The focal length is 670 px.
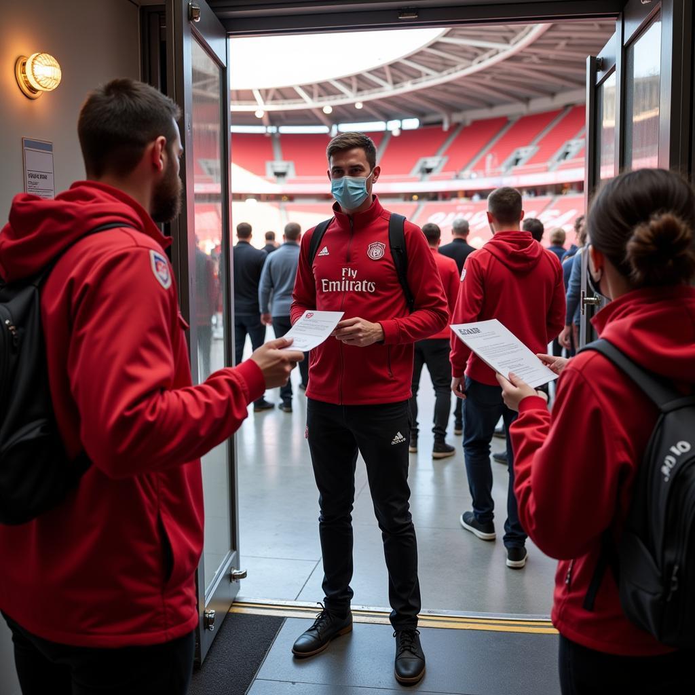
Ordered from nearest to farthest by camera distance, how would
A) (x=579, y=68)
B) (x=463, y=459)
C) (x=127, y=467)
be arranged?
(x=127, y=467) → (x=463, y=459) → (x=579, y=68)

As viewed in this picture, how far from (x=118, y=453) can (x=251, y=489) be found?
146 inches

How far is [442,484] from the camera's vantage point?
479 centimetres

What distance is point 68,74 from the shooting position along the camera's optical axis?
2.30 m

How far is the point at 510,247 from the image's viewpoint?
11.6ft

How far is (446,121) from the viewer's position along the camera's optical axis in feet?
85.8

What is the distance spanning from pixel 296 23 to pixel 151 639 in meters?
2.64

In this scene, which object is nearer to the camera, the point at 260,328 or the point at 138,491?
the point at 138,491

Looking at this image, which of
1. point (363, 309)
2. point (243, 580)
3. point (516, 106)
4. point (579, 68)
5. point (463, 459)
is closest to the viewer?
point (363, 309)

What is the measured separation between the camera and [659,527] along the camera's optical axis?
1078mm

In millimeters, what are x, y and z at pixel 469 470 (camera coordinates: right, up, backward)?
(693, -697, -3797)

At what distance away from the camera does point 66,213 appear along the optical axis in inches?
47.0

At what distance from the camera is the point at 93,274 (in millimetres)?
1112

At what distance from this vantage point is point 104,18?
96.9 inches

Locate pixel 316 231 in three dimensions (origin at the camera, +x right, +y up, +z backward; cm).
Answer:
(-13, 47, -271)

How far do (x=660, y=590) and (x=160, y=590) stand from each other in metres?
0.86

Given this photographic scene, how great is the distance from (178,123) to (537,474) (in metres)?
1.74

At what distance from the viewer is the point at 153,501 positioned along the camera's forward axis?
125 centimetres

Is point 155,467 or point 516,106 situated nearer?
point 155,467

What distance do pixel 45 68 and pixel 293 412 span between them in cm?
525

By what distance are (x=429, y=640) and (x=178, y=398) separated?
2.03 meters

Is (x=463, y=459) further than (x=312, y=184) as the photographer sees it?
No

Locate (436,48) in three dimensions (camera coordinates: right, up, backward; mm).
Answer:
(2469, 8270, -18469)
